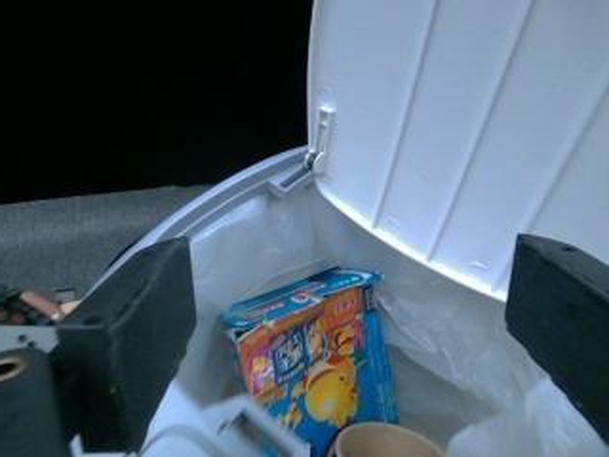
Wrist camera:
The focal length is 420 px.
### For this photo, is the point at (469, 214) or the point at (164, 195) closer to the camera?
The point at (469, 214) and the point at (164, 195) differ in depth, and the closer of them is the point at (469, 214).

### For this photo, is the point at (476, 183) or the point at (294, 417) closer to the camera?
The point at (476, 183) and the point at (294, 417) differ in depth, and the closer of them is the point at (476, 183).

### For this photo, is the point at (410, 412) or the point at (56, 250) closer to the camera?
The point at (410, 412) and the point at (56, 250) differ in depth, and the closer of them is the point at (410, 412).

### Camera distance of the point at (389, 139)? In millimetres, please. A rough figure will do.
The point at (389, 139) is at a depth of 186 millimetres.

